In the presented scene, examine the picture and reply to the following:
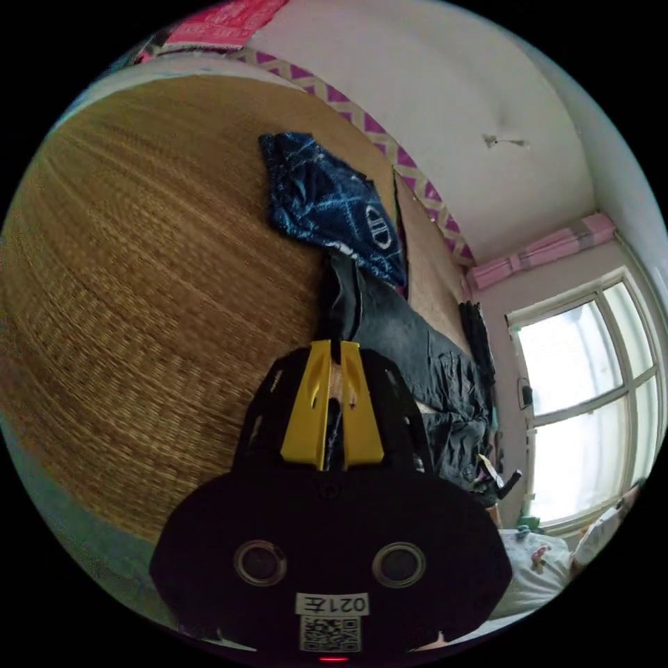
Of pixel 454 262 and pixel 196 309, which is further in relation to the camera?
pixel 454 262

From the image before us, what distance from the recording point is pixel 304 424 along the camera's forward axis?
0.07 meters

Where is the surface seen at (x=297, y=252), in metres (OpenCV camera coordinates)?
(-0.050, -0.110, 0.233)

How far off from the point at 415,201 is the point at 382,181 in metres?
0.86

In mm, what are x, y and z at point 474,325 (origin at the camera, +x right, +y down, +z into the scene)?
(698, -67, 859)

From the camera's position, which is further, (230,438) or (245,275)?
(245,275)

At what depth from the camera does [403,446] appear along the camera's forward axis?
62mm

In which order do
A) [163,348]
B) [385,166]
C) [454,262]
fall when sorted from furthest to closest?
[454,262] > [385,166] > [163,348]

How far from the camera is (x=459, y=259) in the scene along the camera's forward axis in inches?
79.52

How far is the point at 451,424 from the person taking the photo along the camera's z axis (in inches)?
15.83

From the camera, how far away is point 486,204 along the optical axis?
1366 mm

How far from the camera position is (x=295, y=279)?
0.718 feet

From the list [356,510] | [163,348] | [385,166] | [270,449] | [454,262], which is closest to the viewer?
[356,510]

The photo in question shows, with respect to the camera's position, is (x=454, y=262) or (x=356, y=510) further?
(x=454, y=262)

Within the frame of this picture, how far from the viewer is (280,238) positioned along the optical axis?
0.720ft

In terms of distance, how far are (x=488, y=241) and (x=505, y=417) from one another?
6.175ft

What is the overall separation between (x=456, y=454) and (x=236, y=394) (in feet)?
1.98

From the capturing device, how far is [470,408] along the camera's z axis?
1.934ft

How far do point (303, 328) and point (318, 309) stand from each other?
3.4 cm

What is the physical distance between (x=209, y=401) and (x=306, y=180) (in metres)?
0.29

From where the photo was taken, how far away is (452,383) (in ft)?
1.71

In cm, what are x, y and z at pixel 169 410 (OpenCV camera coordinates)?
(-11.9, 5.1, 10.3)

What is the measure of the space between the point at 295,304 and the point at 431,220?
6.227ft
